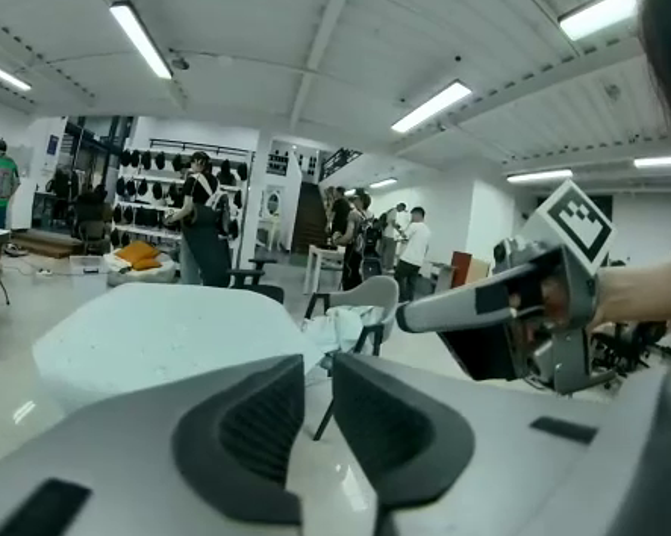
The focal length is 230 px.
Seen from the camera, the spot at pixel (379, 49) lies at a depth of 5 feet.
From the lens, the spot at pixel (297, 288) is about 11 feet away.
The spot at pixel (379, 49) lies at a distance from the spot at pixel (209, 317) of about 9 feet.
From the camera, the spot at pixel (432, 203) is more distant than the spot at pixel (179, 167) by 7 feet.
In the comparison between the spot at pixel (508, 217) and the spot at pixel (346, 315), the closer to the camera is the spot at pixel (346, 315).
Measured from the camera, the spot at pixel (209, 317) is 2 feet away.
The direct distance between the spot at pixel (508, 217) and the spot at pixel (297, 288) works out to 15 feet.
